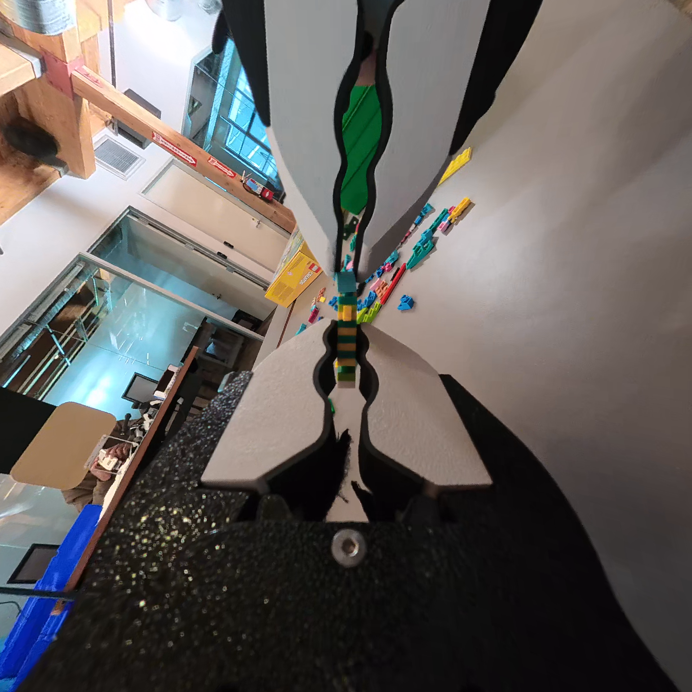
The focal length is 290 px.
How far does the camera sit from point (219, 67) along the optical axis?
4130 mm

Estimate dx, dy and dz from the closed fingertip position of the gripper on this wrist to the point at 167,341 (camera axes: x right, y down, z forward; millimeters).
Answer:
(-2286, -43, 3565)

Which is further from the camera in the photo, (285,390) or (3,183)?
(3,183)

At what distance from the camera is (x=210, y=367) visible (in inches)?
169.33

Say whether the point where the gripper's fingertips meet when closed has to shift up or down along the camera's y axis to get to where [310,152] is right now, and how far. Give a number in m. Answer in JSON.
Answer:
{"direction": "up", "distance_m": 0.055}

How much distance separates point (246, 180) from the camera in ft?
10.942

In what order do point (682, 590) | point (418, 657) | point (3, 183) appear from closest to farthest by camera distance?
point (418, 657) < point (682, 590) < point (3, 183)

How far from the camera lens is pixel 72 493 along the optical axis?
178.3 centimetres

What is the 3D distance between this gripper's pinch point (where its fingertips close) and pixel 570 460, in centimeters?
10.8

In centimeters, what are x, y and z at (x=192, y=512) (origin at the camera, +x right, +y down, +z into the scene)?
(-3.1, 3.3, 5.8)

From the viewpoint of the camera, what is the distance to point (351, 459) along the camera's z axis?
0.231 m

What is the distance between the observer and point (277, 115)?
0.303ft

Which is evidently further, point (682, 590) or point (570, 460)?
point (570, 460)

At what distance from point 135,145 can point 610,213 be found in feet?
19.212

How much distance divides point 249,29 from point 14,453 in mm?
1773

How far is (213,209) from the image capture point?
15.222ft

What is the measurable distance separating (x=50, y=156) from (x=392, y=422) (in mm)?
5172

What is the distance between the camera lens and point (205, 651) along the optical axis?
1.53 inches

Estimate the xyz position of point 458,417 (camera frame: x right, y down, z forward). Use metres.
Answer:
(0.031, 0.020, 0.080)

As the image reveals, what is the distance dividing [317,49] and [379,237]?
56mm

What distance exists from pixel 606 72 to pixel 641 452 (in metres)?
0.242

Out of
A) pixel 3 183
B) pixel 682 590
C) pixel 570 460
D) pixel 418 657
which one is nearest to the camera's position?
pixel 418 657

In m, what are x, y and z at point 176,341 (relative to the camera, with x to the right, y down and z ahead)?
(-2.200, -0.063, 3.767)

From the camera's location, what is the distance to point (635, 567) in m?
0.090

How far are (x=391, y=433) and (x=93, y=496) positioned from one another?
2.384 meters

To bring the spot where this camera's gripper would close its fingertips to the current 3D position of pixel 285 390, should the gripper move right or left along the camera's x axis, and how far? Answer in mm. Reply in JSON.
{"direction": "left", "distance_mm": 19}

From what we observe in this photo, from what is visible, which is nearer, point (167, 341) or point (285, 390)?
point (285, 390)
